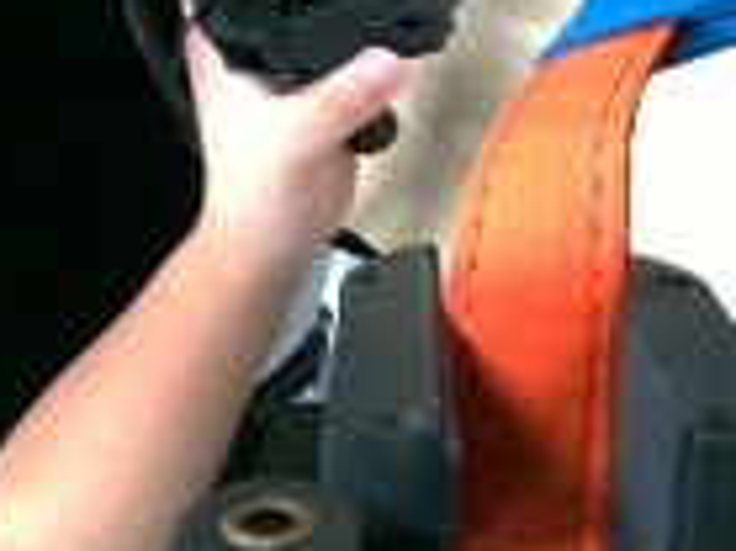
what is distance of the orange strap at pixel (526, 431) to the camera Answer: That's 0.10 m.
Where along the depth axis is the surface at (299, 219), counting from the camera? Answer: 0.44 m or so.
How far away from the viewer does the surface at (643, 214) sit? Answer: Depth: 0.41 m.
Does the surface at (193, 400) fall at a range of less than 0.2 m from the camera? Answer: no
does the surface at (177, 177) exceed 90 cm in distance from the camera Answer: yes
